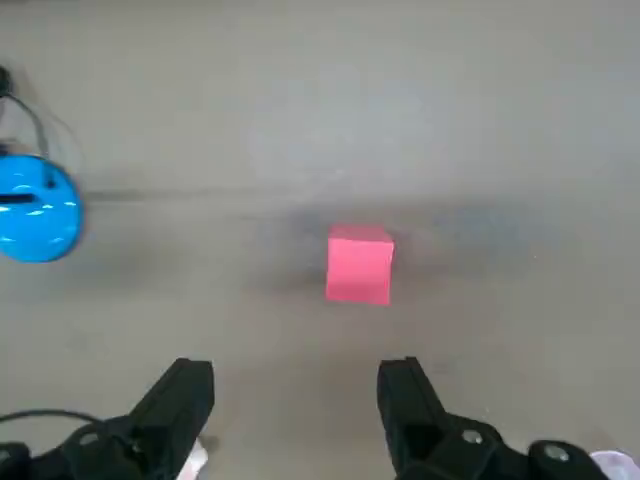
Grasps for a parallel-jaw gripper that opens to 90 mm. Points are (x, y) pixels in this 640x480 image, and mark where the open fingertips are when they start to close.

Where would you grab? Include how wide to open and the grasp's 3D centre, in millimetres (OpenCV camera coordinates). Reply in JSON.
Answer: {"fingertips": [[318, 263], [398, 266]], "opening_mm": 80, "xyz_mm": [35, 21, 386]}

